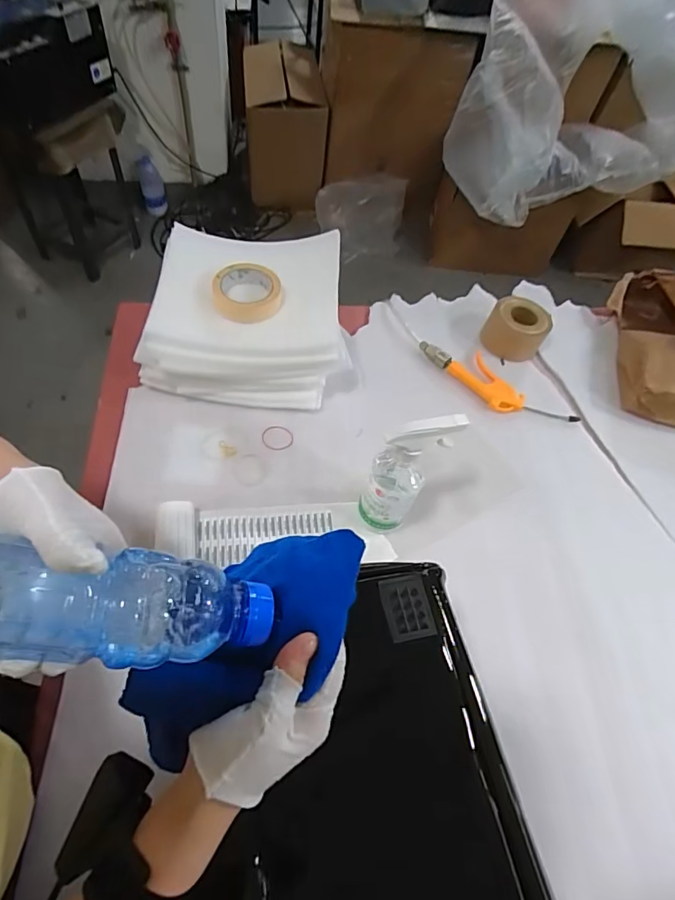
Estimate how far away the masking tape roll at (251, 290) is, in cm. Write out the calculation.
Opposite edges: (211, 293), (283, 293)
Actual size: about 11.0 cm
Size in pixels = 283 - 211 = 72 px
Focal length: about 480 px
Depth = focal length * actual size / size in pixels = 480 * 11.0 / 72 = 73.3 cm
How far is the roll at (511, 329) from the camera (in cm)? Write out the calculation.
Opposite edges: (535, 302), (500, 359)
Actual size: about 12.3 cm
Size in pixels = sqrt((535 - 500)^2 + (359 - 302)^2) = 67 px
Depth = focal length * actual size / size in pixels = 480 * 12.3 / 67 = 88.1 cm
